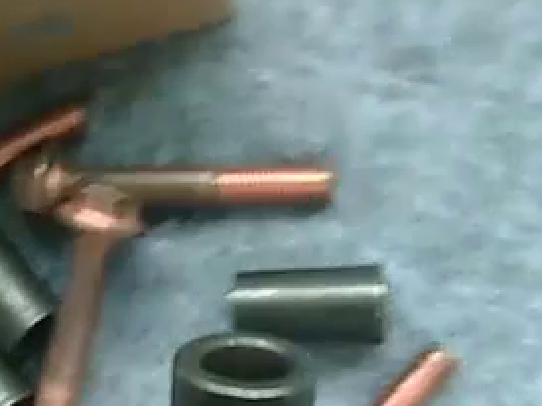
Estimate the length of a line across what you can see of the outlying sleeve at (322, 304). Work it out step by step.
Real size ~ 3.6 cm
Opposite edges: (229, 304), (389, 304)
Size in the image = 389 - 229 = 160 px
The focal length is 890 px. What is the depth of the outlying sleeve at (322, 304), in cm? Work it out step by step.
Depth = focal length * real size / size in the image = 890 * 3.6 / 160 = 20.0 cm
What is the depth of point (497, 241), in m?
0.20
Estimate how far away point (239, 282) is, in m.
0.20
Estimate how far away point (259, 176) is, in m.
0.20
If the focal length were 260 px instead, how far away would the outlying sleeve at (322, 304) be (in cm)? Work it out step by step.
Depth = focal length * real size / size in the image = 260 * 3.6 / 160 = 5.8 cm
